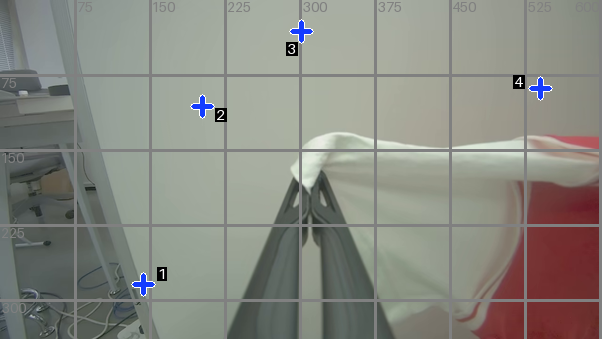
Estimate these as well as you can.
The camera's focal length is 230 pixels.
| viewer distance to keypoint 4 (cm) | 25.5 |
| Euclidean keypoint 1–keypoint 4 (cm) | 62.0 |
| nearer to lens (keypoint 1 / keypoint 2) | keypoint 2 |
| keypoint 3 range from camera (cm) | 26.3 |
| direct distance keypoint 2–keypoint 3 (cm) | 15.1 |
